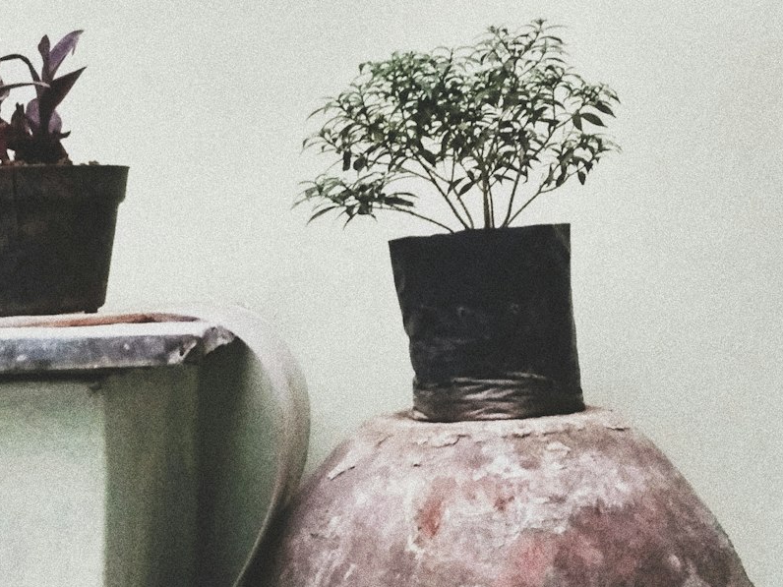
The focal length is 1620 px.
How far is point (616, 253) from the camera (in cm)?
191.9
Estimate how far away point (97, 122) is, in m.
1.91
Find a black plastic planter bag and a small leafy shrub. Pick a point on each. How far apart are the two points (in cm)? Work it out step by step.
Black plastic planter bag: pixel (490, 323), depth ~ 156.6 cm
Small leafy shrub: pixel (460, 133), depth ~ 159.2 cm
Gap across the image ~ 18.7 cm
Depth gap = 159.2 - 156.6 = 2.6 cm
Distance = sqrt(gap across the image**2 + depth gap**2) = sqrt(18.7**2 + 2.6**2) = 18.9 cm
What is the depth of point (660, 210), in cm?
193.0
